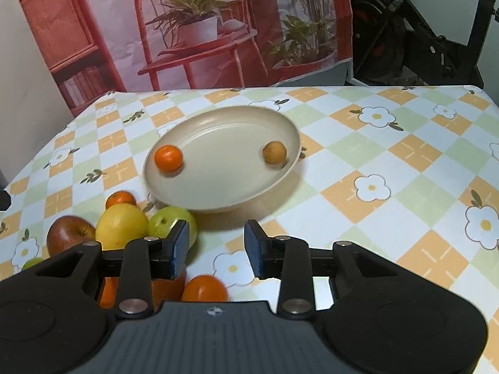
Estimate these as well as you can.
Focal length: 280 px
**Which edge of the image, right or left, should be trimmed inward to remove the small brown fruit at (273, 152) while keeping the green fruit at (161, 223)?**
right

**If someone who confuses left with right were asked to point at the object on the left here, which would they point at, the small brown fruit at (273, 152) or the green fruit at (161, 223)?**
the small brown fruit

